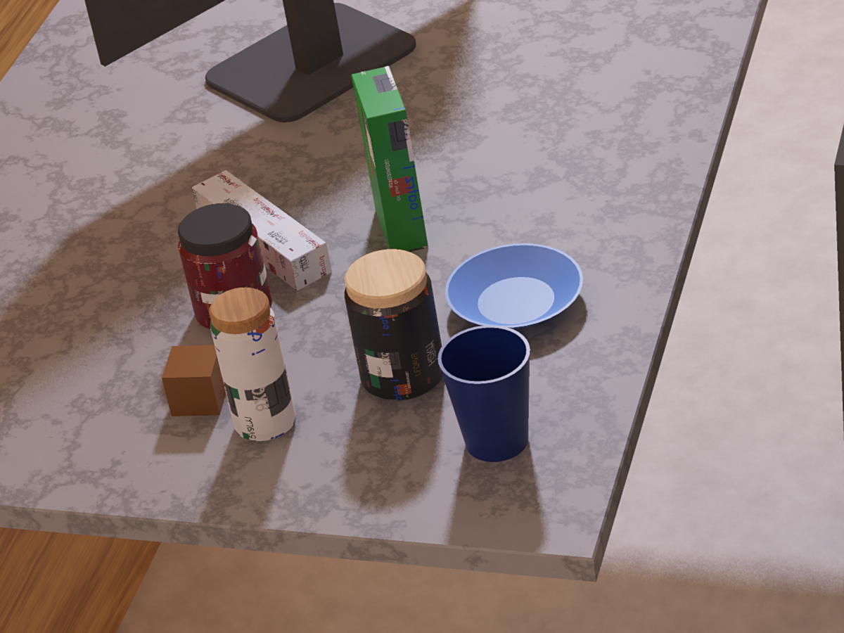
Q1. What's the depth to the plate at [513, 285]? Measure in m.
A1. 2.45 m

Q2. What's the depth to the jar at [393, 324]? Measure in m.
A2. 2.26 m

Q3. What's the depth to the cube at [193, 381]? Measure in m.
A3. 2.33 m

